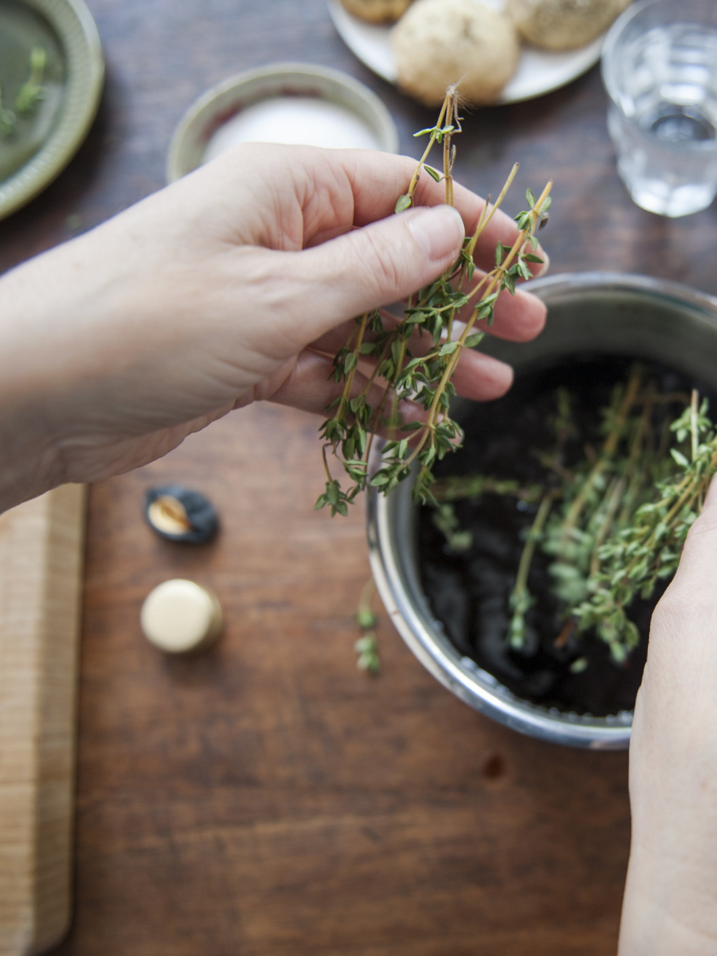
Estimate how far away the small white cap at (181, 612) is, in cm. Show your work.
Edges: (139, 617), (223, 617)
Physical size ≈ 3.7 cm
Apparent size = 223 − 139 = 84 px
Focal length ≈ 1410 px
Distance from the camera = focal length × physical size / apparent size = 1410 × 3.7 / 84 = 62.1 cm
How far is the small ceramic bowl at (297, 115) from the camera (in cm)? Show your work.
Edges: (166, 159), (396, 130)
Physical size ≈ 11.3 cm
Apparent size = √((396 − 166)² + (159 − 130)²) = 232 px
Distance from the camera = focal length × physical size / apparent size = 1410 × 11.3 / 232 = 68.7 cm
